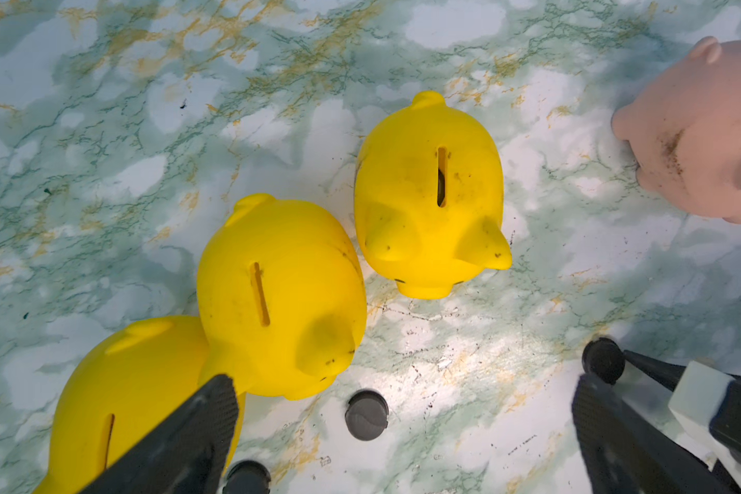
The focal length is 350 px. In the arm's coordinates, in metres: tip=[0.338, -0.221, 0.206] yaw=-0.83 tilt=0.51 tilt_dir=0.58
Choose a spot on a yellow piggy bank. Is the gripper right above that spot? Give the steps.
Yellow piggy bank: pixel (428, 191)
Going straight down, the gripper lands at: (375, 270)
Error right in the image ≈ 0.025 m
Error up in the image ≈ 0.057 m
Image right, in the arm's axes = (cos(yaw), sin(yaw)) = (cos(-0.83), sin(-0.83)) = (0.675, -0.738)
Image up, in the arm's axes = (-sin(yaw), cos(yaw)) = (0.738, 0.675)
Move = error right * image right + error up * image up = 0.025 * (0.675, -0.738) + 0.057 * (0.738, 0.675) = (0.059, 0.020) m
Goal = tip + move = (0.338, -0.221) + (0.059, 0.020) = (0.397, -0.201) m
Distance to move = sqrt(0.059^2 + 0.020^2) = 0.062 m
Lined up (within 0.02 m)? 0.062 >= 0.02, so no
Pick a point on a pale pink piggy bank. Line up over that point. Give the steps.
Pale pink piggy bank: pixel (736, 132)
Going straight down, the gripper lands at: (375, 270)
Error right in the image ≈ 0.213 m
Error up in the image ≈ 0.091 m
Image right, in the arm's axes = (cos(yaw), sin(yaw)) = (cos(-0.83), sin(-0.83)) = (0.675, -0.738)
Image up, in the arm's axes = (-sin(yaw), cos(yaw)) = (0.738, 0.675)
Move = error right * image right + error up * image up = 0.213 * (0.675, -0.738) + 0.091 * (0.738, 0.675) = (0.211, -0.096) m
Goal = tip + move = (0.338, -0.221) + (0.211, -0.096) = (0.549, -0.317) m
Distance to move = sqrt(0.211^2 + (-0.096)^2) = 0.232 m
Lined up to begin with (within 0.02 m)? 0.232 >= 0.02, so no
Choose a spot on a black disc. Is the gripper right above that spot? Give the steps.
Black disc: pixel (368, 407)
Going straight down, the gripper lands at: (375, 270)
Error right in the image ≈ -0.006 m
Error up in the image ≈ -0.103 m
Image right, in the arm's axes = (cos(yaw), sin(yaw)) = (cos(-0.83), sin(-0.83)) = (0.675, -0.738)
Image up, in the arm's axes = (-sin(yaw), cos(yaw)) = (0.738, 0.675)
Move = error right * image right + error up * image up = -0.006 * (0.675, -0.738) + (-0.103) * (0.738, 0.675) = (-0.080, -0.065) m
Goal = tip + move = (0.338, -0.221) + (-0.080, -0.065) = (0.258, -0.286) m
Distance to move = sqrt((-0.080)^2 + (-0.065)^2) = 0.103 m
Lined up (within 0.02 m)? 0.103 >= 0.02, so no
